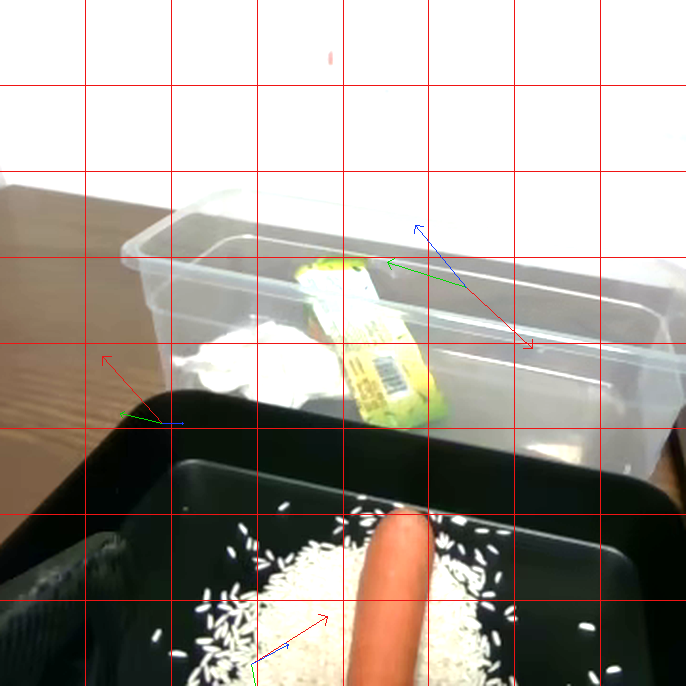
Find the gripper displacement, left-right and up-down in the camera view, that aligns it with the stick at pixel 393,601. 0.013 m left and 0.125 m down
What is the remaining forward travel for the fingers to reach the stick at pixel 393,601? 0.102 m
